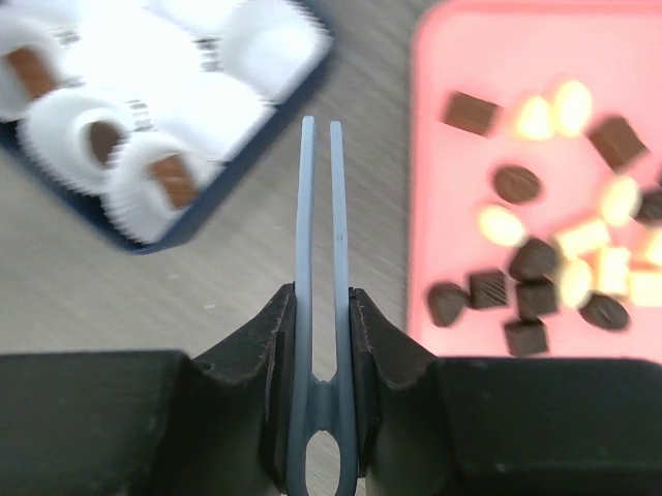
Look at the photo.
Is the cream-white chocolate at (500,224) wider than a width of 4.8 centimeters? True or false?

False

Is the brown chocolate at (470,114) less wide than 4.7 centimeters? True or false?

True

Moving the cream-white chocolate at (500,224) toward the brown chocolate at (470,114): up or down, as seen in the picture?

Up

As seen in the frame, should the cream-white chocolate at (500,224) be carried up or down to reach the tray at (498,49)?

Up

